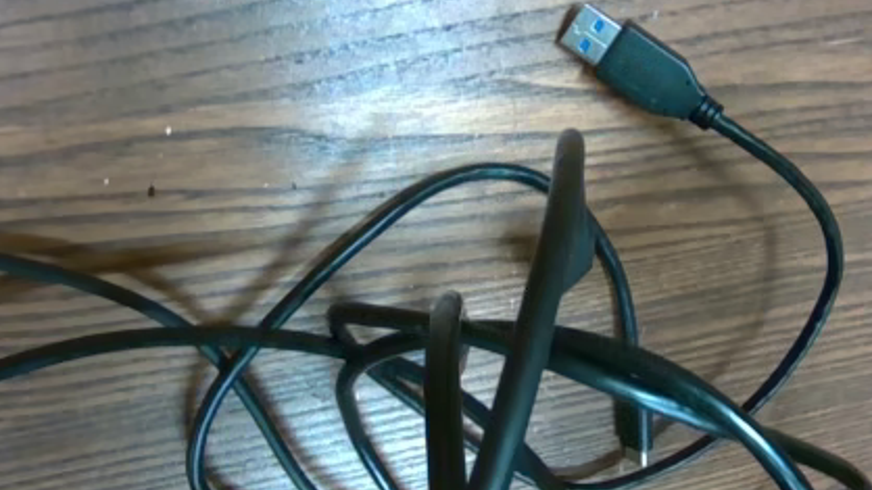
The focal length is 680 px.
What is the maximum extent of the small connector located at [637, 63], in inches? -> Somewhere around 2.0in.
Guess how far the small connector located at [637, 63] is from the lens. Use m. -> 0.185m or so.
